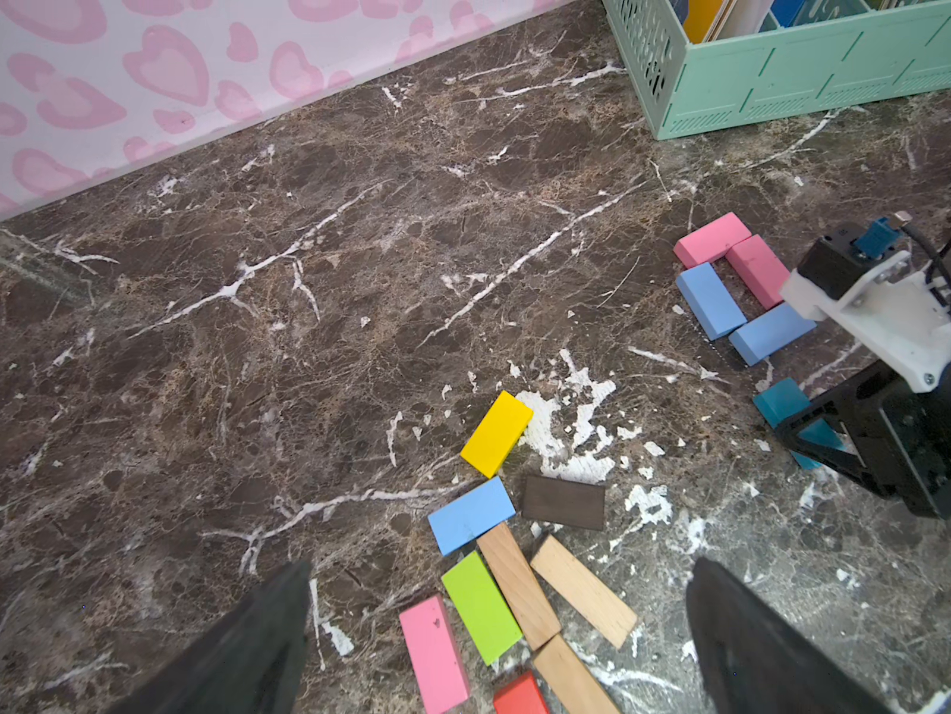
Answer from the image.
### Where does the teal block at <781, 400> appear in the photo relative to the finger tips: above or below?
In the photo, the teal block at <781, 400> is above the finger tips.

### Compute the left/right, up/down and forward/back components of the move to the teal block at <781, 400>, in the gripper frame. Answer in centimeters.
Using the gripper's own axes, the move from the fingertips to the teal block at <781, 400> is 22.3 centimeters to the right, 8.3 centimeters down and 20.2 centimeters forward.

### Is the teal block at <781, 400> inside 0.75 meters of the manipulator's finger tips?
yep

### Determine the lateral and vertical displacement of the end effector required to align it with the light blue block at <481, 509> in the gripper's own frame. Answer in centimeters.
The gripper should go 1.3 centimeters to the left and 14.0 centimeters down.

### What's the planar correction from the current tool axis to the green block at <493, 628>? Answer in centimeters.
To center the green block at <493, 628> on the tool axis, the gripper moves 0.4 centimeters to the left and 18.7 centimeters down.

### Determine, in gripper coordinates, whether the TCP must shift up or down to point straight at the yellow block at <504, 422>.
In gripper coordinates, the vertical direction toward the yellow block at <504, 422> is down.

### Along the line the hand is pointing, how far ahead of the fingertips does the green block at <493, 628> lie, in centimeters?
10.0 centimeters from the fingertips.

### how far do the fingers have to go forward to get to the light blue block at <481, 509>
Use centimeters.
I'd say 15.3 centimeters.

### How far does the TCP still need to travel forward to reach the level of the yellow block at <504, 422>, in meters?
0.198 meters more.

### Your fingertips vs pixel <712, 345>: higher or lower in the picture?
In the picture, the fingertips appear lower than pixel <712, 345>.

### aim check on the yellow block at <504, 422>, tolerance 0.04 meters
nope

